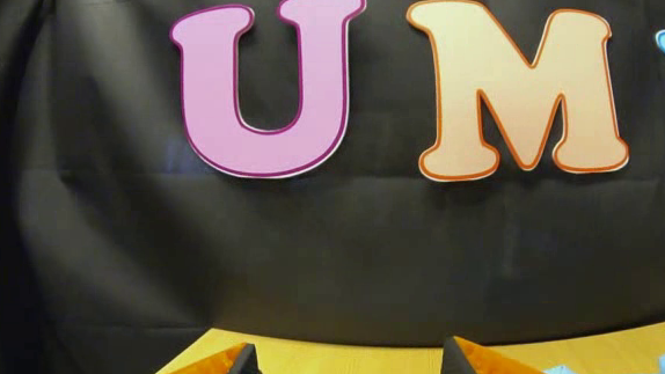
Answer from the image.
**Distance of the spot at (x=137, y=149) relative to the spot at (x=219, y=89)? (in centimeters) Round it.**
Roughly 19 cm

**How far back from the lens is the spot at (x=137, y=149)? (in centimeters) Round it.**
Roughly 56 cm

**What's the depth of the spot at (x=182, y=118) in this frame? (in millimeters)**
Roughly 545 mm

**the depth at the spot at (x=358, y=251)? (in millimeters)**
Roughly 520 mm

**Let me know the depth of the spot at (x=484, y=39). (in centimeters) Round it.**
Roughly 47 cm

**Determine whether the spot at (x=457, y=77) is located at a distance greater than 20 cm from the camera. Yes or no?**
Yes

